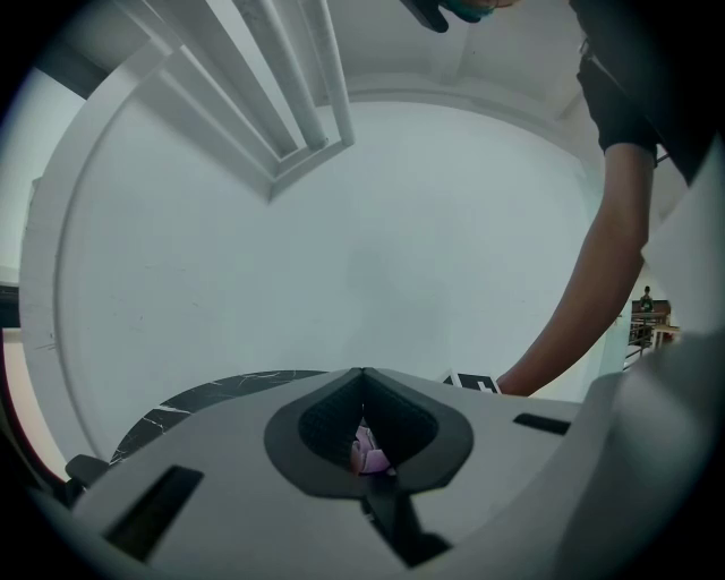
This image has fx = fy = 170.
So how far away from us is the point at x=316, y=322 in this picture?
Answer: Depth: 84.5 cm.
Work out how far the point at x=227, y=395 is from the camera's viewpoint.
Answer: Around 37.9 cm.
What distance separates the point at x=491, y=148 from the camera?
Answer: Around 72.4 cm.
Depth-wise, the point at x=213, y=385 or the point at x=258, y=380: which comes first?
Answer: I'd say the point at x=213, y=385.
